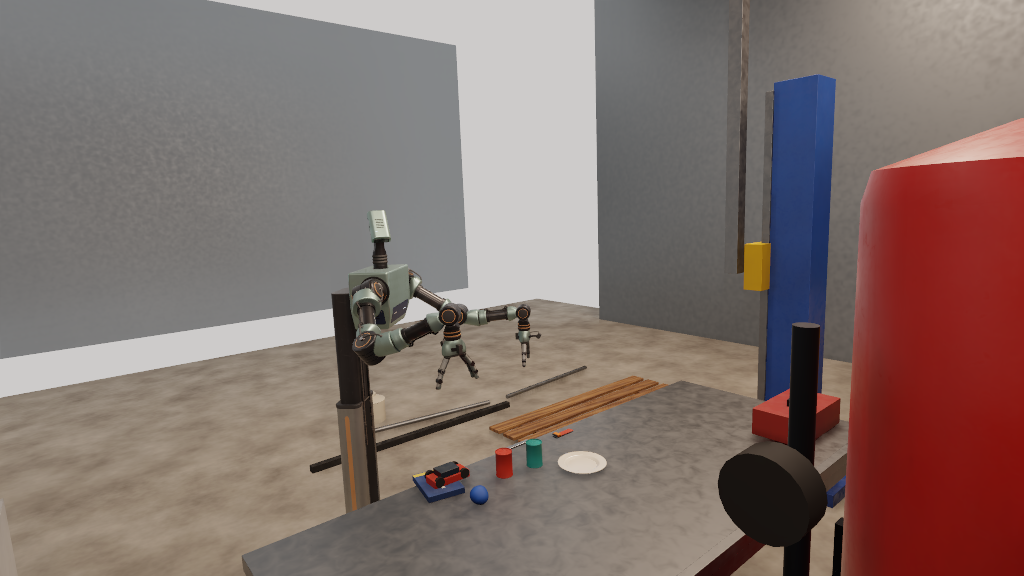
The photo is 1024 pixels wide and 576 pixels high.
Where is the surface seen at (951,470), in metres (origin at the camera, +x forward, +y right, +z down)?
(1.123, 0.891, 0.370)

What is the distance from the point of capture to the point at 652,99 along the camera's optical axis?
7.402 metres

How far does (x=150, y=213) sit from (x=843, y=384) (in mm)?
9534

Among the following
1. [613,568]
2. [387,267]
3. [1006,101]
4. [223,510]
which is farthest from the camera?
[1006,101]

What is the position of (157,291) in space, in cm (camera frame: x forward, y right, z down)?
(867.8, -555.3, 5.5)

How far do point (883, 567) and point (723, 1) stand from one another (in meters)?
6.758

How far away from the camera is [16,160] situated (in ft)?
24.610

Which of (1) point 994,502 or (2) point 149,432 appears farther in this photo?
(2) point 149,432

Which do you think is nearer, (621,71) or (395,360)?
(395,360)

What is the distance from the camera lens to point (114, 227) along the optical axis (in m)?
8.256

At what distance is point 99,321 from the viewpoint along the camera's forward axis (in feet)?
27.037

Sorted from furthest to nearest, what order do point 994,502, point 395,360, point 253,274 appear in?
point 253,274, point 395,360, point 994,502

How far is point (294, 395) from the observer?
558.1cm

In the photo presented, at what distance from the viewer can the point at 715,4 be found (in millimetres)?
6577

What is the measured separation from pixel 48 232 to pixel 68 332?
144.6 cm

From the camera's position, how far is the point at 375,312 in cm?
213.9

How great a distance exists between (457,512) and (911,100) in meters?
5.812

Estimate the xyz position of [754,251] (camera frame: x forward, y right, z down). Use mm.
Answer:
(3565, 1561, -235)

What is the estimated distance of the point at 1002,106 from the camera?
187.03 inches

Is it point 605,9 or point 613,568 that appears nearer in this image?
point 613,568

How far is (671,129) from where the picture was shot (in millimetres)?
7238

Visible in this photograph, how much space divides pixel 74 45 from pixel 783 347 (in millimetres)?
9715

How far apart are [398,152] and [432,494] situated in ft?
33.020
